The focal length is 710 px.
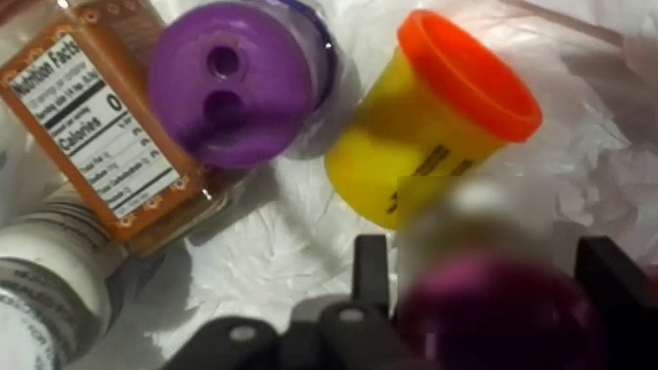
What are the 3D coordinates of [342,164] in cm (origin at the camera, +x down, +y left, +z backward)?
(-0.6, -0.5, -22.1)

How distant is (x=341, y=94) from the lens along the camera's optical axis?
239 mm

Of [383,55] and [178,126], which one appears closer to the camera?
[178,126]

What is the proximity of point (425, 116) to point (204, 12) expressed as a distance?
2.58 inches

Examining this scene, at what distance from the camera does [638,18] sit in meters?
0.184

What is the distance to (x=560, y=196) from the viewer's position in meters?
0.231

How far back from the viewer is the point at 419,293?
150mm

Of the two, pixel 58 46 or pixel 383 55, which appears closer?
pixel 58 46

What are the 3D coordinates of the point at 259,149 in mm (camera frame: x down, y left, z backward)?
(-10, 19, -197)

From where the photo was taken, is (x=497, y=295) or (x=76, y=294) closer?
(x=497, y=295)

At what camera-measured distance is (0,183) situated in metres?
0.234

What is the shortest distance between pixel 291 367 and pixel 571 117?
144 millimetres

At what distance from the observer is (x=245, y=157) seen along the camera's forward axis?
198 millimetres

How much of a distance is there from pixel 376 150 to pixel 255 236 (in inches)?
2.93

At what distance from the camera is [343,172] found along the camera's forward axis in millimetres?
221

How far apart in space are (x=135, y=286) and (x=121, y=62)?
0.254 ft

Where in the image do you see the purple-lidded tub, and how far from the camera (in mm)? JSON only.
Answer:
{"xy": [504, 357], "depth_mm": 144}

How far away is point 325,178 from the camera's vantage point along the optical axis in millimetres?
250
